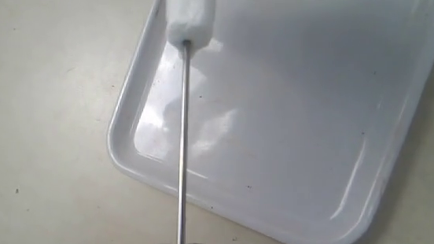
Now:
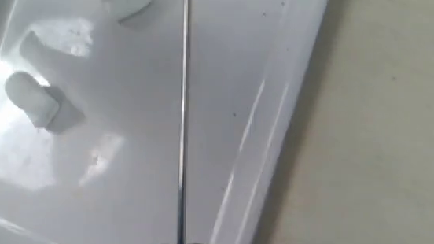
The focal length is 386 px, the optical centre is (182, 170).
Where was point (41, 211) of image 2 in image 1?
[203, 157]
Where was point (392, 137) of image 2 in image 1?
out of view
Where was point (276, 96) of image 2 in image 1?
[414, 55]
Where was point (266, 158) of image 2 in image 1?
[405, 106]
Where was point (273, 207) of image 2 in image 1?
[410, 148]
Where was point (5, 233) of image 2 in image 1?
[175, 174]
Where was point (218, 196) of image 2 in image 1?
[359, 140]
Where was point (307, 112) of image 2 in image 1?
out of view
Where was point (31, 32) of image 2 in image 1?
hidden
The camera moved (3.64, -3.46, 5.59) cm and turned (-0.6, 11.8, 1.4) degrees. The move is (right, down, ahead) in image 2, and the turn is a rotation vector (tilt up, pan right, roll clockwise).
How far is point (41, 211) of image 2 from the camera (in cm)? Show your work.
Same point in image 1: (203, 157)
Lens distortion: small
Corrected for the turn = (203, 157) rotated by (0.6, -11.8, -1.4) degrees = (123, 153)
Shift in x = 123 - 41 = 82 px
Pixels from centre = 123 - 182 = -59 px
Depth = (focal length * move right - pixels from centre * move ahead) / shift = (386 * 3.64 - (-59) * 5.59) / 82 = (1405.04 - (-329.81)) / 82 = 1734.85 / 82 = 21.2 cm
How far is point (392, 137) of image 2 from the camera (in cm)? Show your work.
Same point in image 1: out of view, so can't triangulate
Depth by eye ~ 17.1 cm
